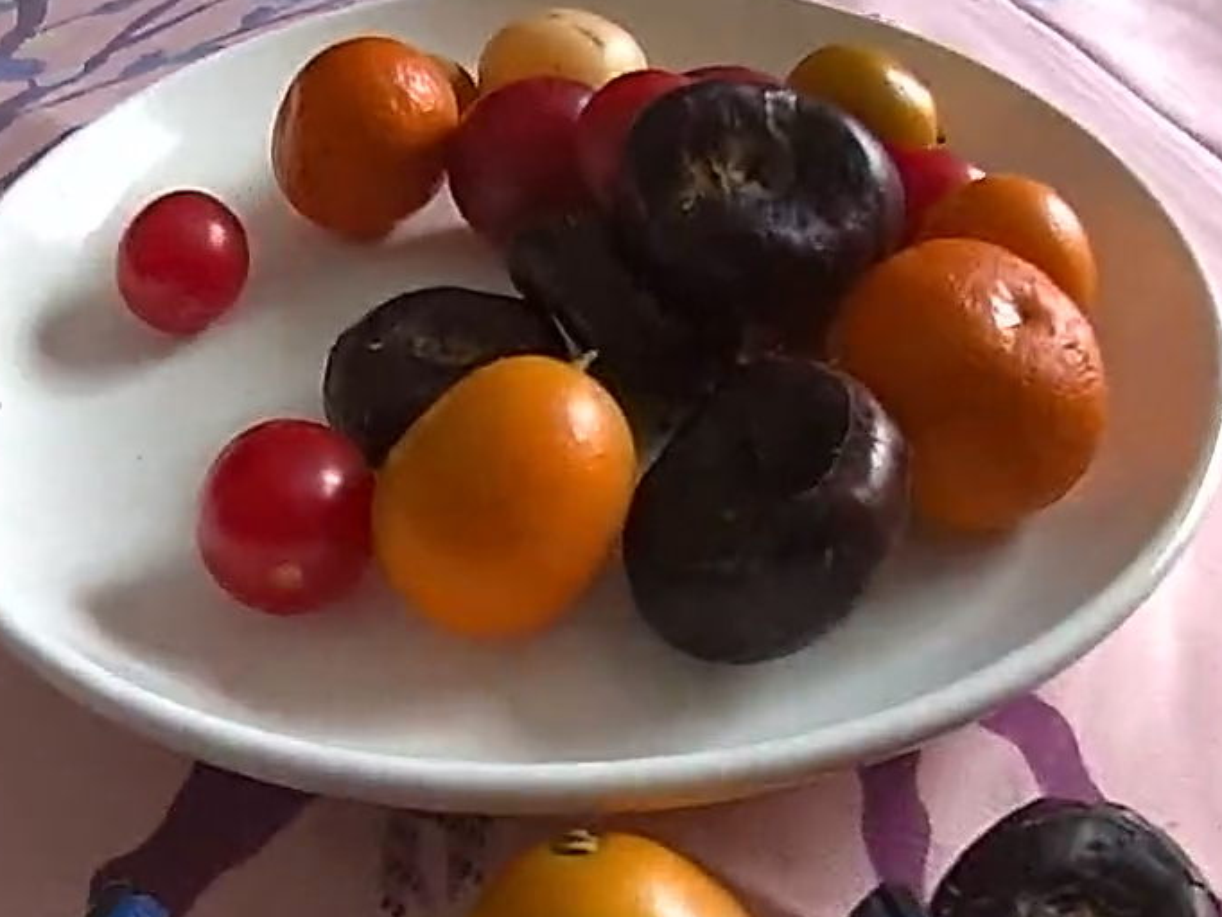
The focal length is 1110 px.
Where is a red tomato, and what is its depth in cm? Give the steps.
Position in the image: (286, 497)
Endpoints: (282, 614), (287, 419)
Size in the image = √((287 - 282)² + (614 - 419)²) = 195 px
True size ≈ 2.9 cm
Distance from the camera = focal length · true size / size in the image = 1110 · 2.9 / 195 = 16.5 cm
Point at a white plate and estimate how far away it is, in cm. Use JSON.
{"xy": [56, 431], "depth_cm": 19.8}
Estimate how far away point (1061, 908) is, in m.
0.118
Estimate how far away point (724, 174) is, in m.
0.163
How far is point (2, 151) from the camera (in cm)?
31.9
